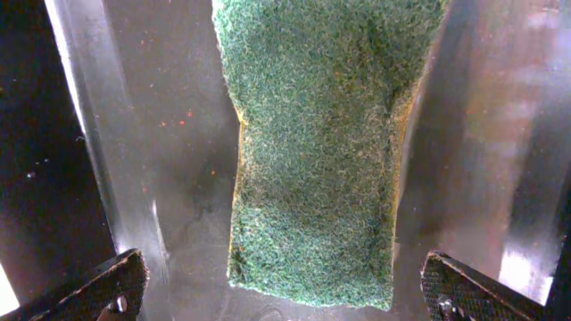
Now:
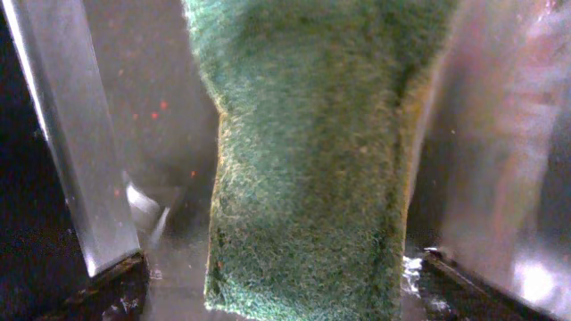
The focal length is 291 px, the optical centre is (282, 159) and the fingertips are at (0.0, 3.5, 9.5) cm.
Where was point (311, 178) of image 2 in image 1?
[317, 176]
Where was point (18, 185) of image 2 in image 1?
[63, 183]
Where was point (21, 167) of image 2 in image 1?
[65, 169]
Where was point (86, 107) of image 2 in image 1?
[118, 114]
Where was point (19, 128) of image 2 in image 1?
[64, 132]
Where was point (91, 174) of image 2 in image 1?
[121, 173]
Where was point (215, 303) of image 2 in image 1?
[237, 282]
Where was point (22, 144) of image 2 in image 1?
[67, 147]
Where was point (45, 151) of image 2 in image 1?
[85, 152]
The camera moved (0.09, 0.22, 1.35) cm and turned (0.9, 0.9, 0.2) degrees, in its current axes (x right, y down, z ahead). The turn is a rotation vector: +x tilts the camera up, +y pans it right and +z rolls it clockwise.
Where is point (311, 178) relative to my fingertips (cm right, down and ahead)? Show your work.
Same point in image 1: (317, 176)
Lens distortion: small
Corrected for the turn = (317, 176) rotated by (-0.9, -0.9, -0.2) degrees = (312, 180)
Shift in y = 180 − 178 = 2 px, too small to triangulate
Estimated depth ≈ 6.6 cm
Right of the camera = (x − centre x) × depth ÷ focal length = (311 − 282) × 6.6 ÷ 291 = 0.7 cm
Down from the camera = (y − centre y) × depth ÷ focal length = (178 − 159) × 6.6 ÷ 291 = 0.4 cm
Offset = (right, down, depth) − fingertips = (0.7, 0.4, 6.6) − (0.0, 3.5, 9.5) = (0.7, -3.1, -2.9) cm
Between the fingers? no
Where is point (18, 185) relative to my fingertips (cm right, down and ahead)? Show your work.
Same point in image 1: (63, 183)
Lens distortion: small
Corrected for the turn = (63, 183) rotated by (-0.9, -0.9, -0.2) degrees = (56, 189)
Shift in x = 56 − 18 = 38 px
Pixels from centre = 56 − 282 = -226 px
Depth = (focal length × move right − pixels from centre × move ahead) ÷ shift = (291 × 0.09 − (-226) × 1.35) ÷ 38 = (26.19 − (-305.1)) ÷ 38 = 331.29 ÷ 38 = 8.7 cm
Right of the camera = (x − centre x) × depth ÷ focal length = (18 − 282) × 8.7 ÷ 291 = -7.9 cm
Down from the camera = (y − centre y) × depth ÷ focal length = (185 − 159) × 8.7 ÷ 291 = 0.8 cm
Offset = (right, down, depth) − fingertips = (-7.9, 0.8, 8.7) − (0.0, 3.5, 9.5) = (-7.9, -2.7, -0.8) cm
Between the fingers? no
